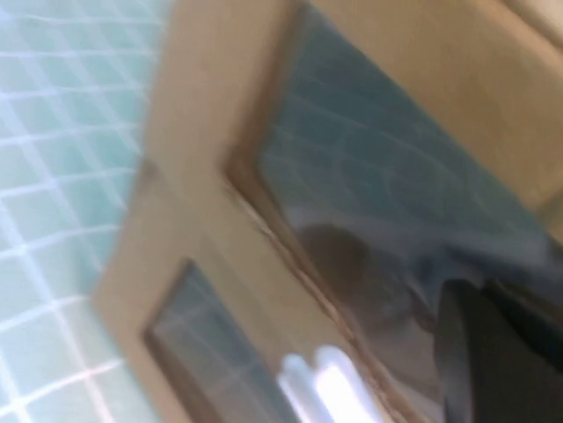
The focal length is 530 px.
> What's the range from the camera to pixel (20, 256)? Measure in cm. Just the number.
36.2
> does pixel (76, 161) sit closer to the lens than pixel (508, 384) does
Nope
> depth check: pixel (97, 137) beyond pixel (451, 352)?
Yep
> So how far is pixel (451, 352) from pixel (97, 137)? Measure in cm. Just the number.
43.0
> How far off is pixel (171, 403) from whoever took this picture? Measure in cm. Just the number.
31.4
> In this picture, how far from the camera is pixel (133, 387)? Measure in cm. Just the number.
33.5
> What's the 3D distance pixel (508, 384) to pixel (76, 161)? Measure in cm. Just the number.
41.8
